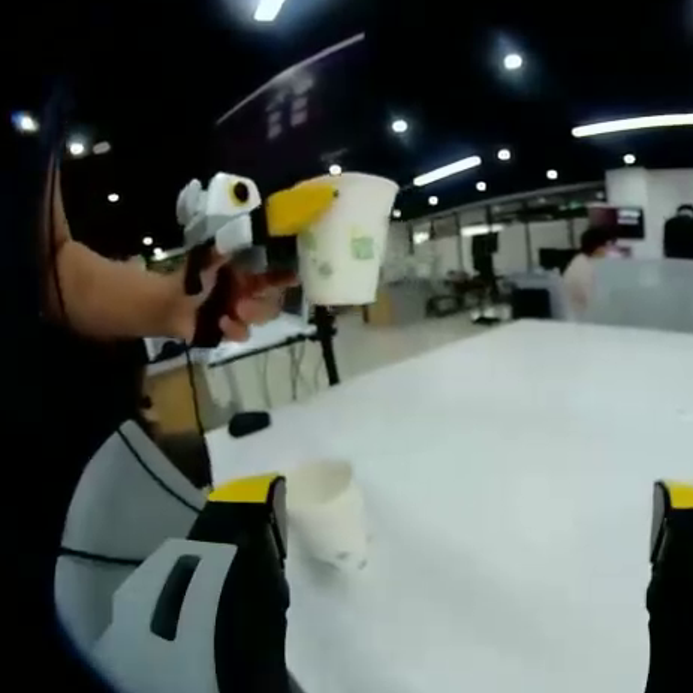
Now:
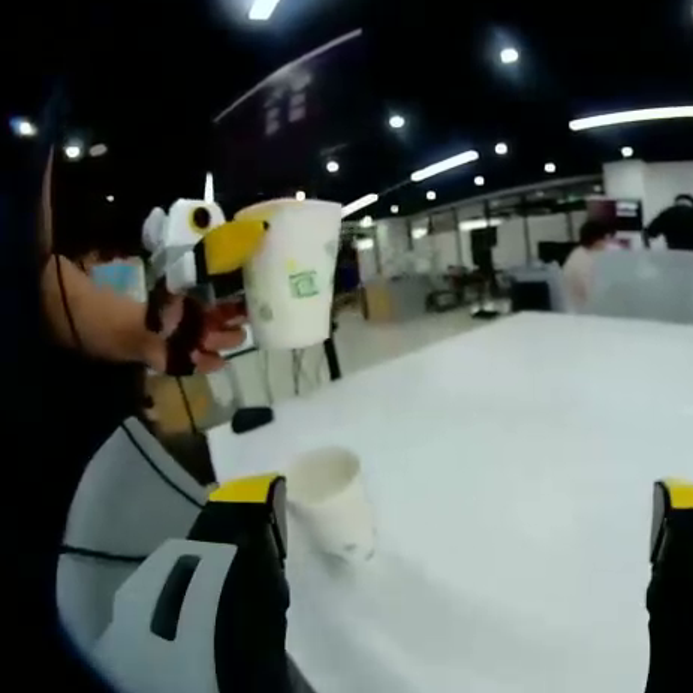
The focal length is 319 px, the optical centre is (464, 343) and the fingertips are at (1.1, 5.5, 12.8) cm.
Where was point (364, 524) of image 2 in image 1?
[358, 532]
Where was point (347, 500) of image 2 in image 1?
[341, 507]
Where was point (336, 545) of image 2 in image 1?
[328, 553]
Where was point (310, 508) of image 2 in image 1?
[302, 515]
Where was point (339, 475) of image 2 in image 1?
[332, 482]
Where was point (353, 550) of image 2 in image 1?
[346, 558]
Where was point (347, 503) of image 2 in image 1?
[341, 510]
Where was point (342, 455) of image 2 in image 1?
[335, 463]
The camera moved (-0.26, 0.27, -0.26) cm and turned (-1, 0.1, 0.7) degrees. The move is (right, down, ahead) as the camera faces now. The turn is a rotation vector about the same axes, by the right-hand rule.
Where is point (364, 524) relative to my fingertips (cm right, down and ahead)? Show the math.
Match in image 1: (358, 532)
Lens distortion: too large to triangulate
Estimated depth: about 21.5 cm
Right of the camera: about -8.0 cm
Down from the camera: about 14.5 cm
Offset = (right, down, depth) - fingertips = (-8.0, 14.5, 21.5) - (1.1, 5.5, 12.8) = (-9.1, 9.0, 8.7) cm
Between the fingers? no
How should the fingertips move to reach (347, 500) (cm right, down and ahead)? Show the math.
Match in image 1: (341, 507)
Lens distortion: too large to triangulate
Estimated depth: about 19.8 cm
Right of the camera: about -8.4 cm
Down from the camera: about 11.4 cm
Offset = (right, down, depth) - fingertips = (-8.4, 11.4, 19.8) - (1.1, 5.5, 12.8) = (-9.5, 5.9, 7.0) cm
Between the fingers? no
